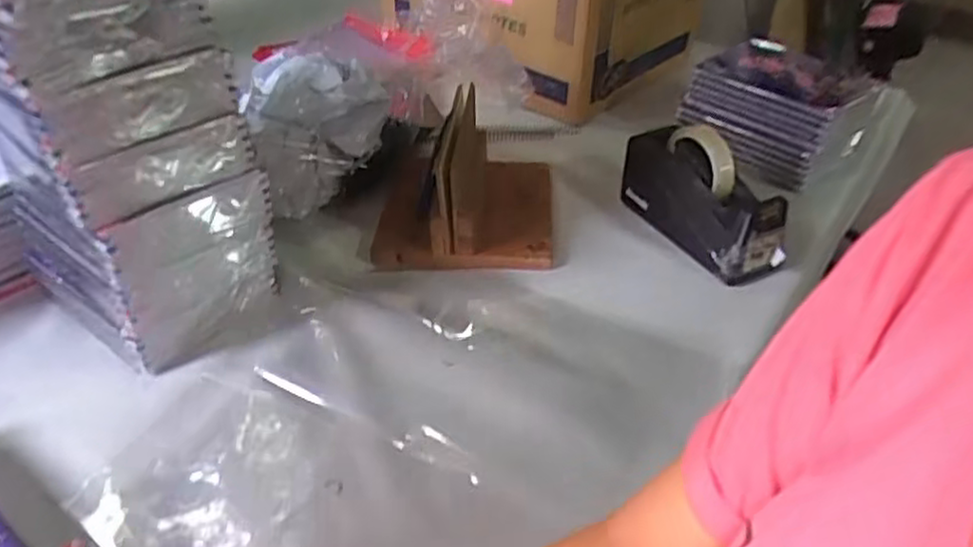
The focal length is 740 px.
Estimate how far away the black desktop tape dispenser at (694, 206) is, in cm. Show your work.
Opposite edges: (630, 138), (785, 261)
Actual size: about 22.4 cm
Size in pixels = sqrt((785 - 630)^2 + (261 - 138)^2) = 198 px
Depth = focal length * actual size / size in pixels = 740 * 22.4 / 198 = 83.7 cm
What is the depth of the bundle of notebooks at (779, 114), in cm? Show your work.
Opposite edges: (692, 72), (851, 140)
Actual size: about 23.2 cm
Size in pixels = sqrt((851 - 692)^2 + (140 - 72)^2) = 173 px
Depth = focal length * actual size / size in pixels = 740 * 23.2 / 173 = 99.2 cm
